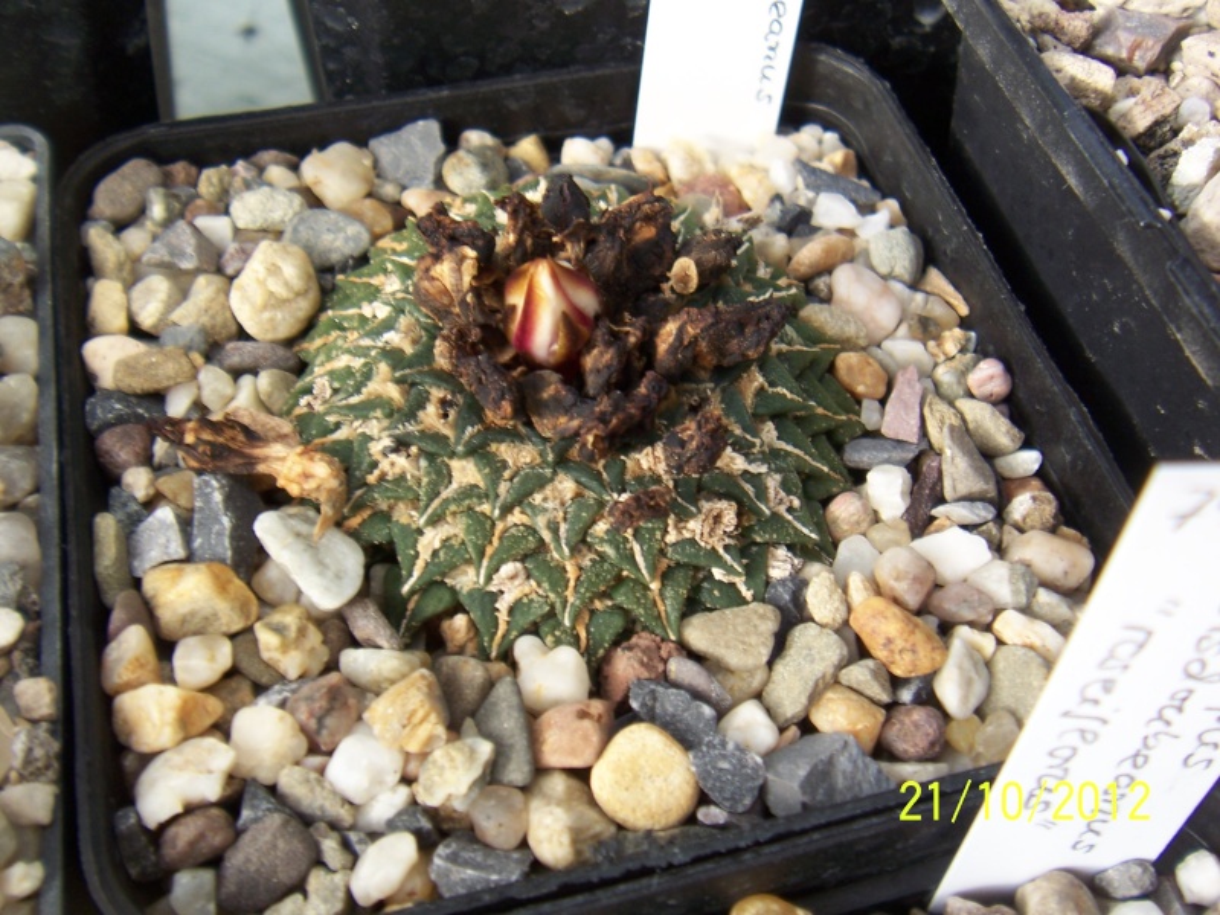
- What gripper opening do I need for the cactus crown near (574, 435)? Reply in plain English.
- Width-wise, the cactus crown near (574, 435) comes in at 4.7 centimetres.
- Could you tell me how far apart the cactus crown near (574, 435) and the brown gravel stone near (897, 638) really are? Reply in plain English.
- A string stretched from the cactus crown near (574, 435) to the brown gravel stone near (897, 638) would measure 3.3 centimetres.
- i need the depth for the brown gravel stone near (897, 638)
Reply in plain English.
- The picture puts the brown gravel stone near (897, 638) at a depth of 16.0 centimetres.
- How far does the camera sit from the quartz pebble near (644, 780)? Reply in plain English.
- Relative to the camera, the quartz pebble near (644, 780) sits at a depth of 15.2 centimetres.
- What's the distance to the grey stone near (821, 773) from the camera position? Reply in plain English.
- Relative to the camera, the grey stone near (821, 773) sits at a depth of 15.3 centimetres.
